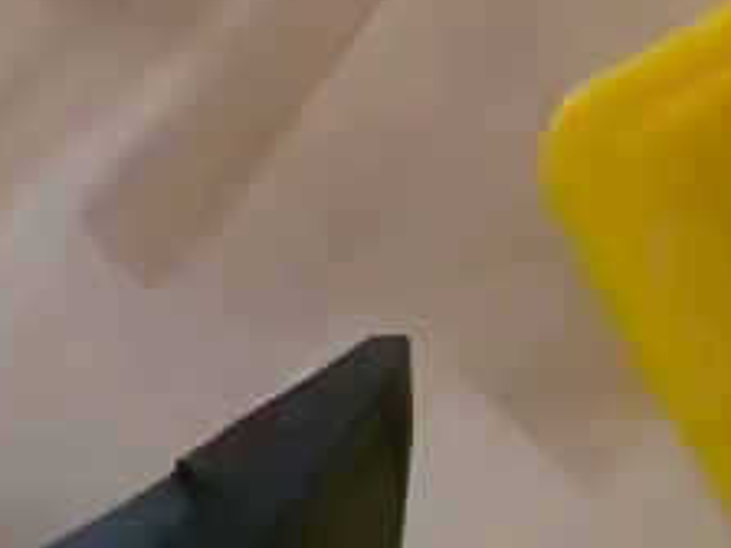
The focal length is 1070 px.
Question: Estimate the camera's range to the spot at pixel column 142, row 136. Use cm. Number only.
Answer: 17.8

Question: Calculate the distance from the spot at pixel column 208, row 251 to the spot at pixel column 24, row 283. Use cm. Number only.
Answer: 3.0

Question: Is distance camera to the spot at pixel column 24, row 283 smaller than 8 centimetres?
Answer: no

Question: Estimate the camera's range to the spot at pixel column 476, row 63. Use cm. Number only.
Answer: 16.7

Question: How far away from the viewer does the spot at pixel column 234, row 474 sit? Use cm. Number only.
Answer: 7.6

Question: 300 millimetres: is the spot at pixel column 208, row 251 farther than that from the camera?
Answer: no

